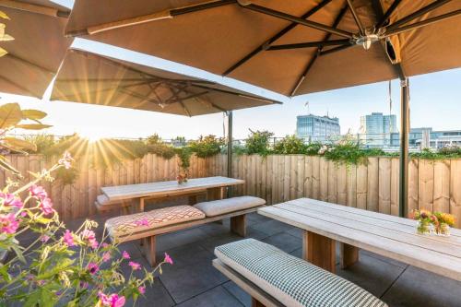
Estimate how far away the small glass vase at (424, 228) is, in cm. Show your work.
Edges: (416, 228), (431, 228)
Physical size ≈ 12.0 cm
Size in the image = 431 - 416 = 15 px
Focal length ≈ 220 px
Depth = focal length · physical size / size in the image = 220 · 12.0 / 15 = 176.0 cm
